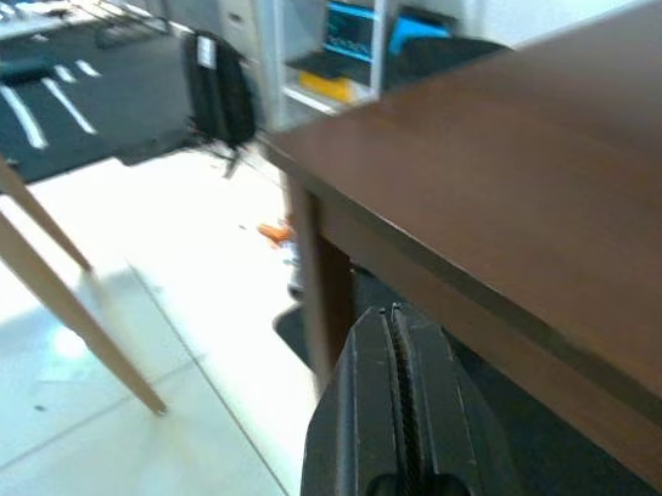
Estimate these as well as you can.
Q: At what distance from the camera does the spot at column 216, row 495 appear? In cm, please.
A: ~83.5 cm.
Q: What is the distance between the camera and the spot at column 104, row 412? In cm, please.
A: ~100.6 cm.
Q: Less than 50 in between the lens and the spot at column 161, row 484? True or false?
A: True.
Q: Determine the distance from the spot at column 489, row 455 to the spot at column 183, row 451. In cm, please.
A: ~96.3 cm.
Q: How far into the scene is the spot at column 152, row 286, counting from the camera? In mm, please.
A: ~1316 mm.
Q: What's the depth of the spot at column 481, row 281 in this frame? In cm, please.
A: ~26.6 cm.
